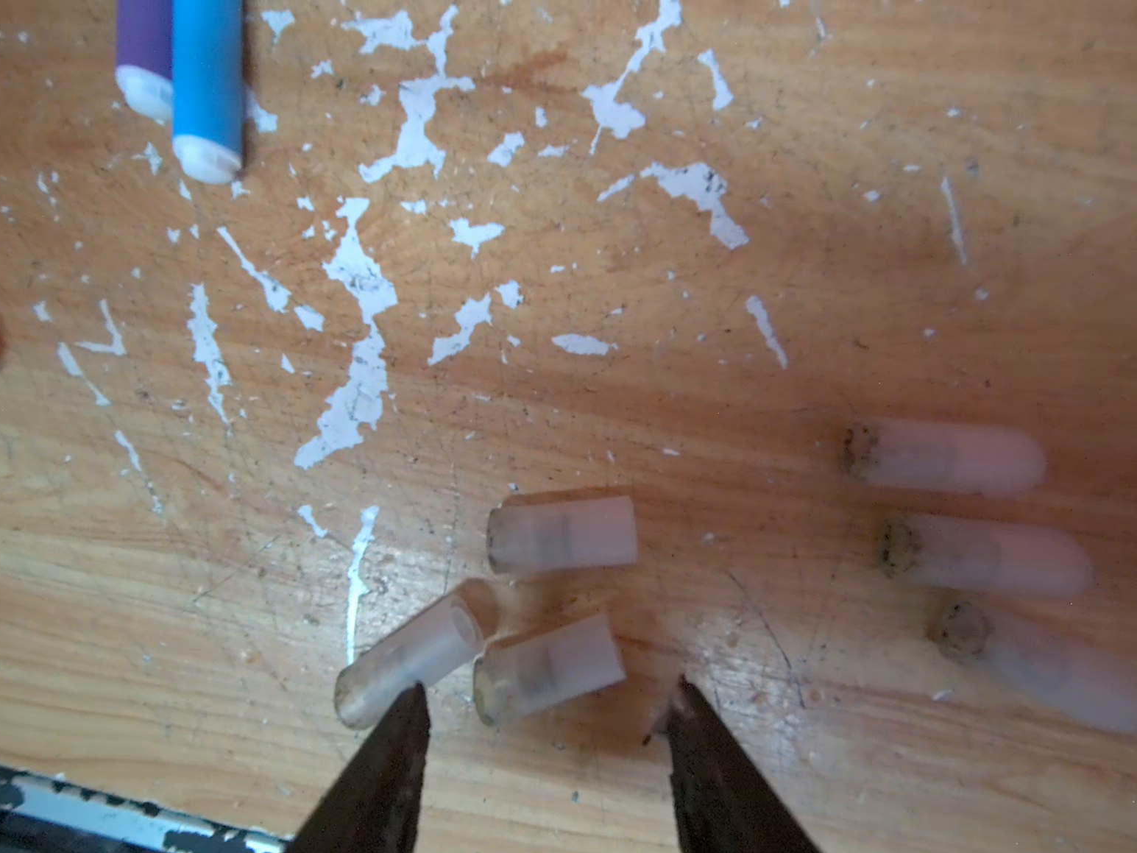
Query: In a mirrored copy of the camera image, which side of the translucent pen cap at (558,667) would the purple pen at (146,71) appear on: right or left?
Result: right
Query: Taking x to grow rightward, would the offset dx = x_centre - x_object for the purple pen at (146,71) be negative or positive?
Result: positive
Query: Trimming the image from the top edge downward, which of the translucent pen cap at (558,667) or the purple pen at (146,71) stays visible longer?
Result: the translucent pen cap
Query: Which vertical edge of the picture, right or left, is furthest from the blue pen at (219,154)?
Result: right
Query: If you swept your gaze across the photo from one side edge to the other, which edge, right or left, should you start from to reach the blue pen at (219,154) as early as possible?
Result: left
